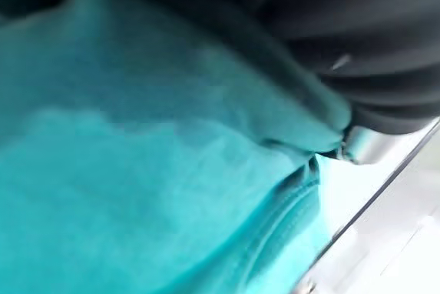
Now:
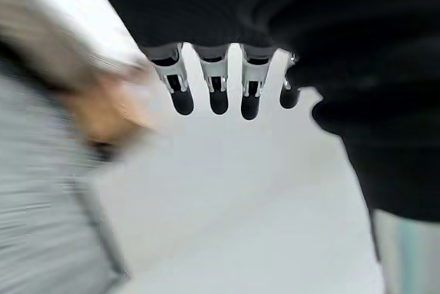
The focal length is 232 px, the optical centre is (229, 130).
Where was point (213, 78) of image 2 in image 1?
moved
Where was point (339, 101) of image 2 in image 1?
on the gripper
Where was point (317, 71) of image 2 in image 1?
on the gripper
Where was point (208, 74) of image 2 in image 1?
moved
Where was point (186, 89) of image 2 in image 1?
moved
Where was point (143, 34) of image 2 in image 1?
on the gripper
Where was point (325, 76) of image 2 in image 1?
on the gripper
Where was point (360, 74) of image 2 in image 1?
on the gripper
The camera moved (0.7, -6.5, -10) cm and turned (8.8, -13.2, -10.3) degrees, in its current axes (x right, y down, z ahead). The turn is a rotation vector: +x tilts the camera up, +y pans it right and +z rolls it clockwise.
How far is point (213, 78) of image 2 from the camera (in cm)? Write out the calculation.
In image 1: it moved, so can't triangulate
Estimated depth ≈ 16.3 cm
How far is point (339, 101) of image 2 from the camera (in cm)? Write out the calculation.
In image 1: it moves with the camera, so can't triangulate
Estimated depth ≈ 7.4 cm
